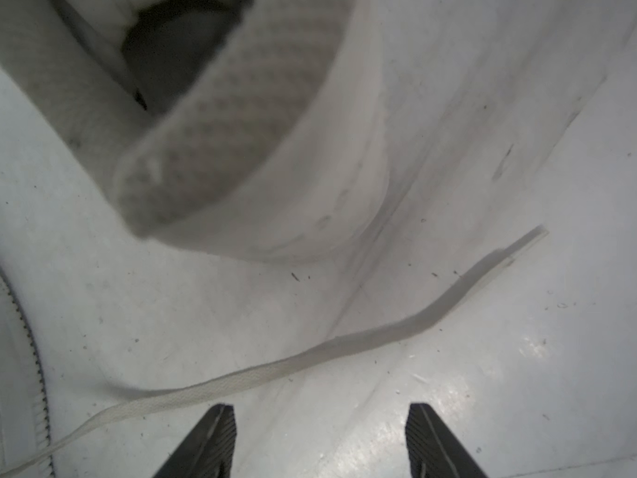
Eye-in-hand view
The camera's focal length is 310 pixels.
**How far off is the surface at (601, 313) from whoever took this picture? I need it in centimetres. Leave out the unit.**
13.5

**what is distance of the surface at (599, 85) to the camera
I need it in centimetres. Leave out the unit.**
13.4

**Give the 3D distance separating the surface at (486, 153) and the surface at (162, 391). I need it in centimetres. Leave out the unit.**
19.5

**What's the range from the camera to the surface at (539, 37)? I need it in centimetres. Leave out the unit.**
13.8

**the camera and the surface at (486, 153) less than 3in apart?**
No

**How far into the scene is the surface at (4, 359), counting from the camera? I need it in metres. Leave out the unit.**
0.159

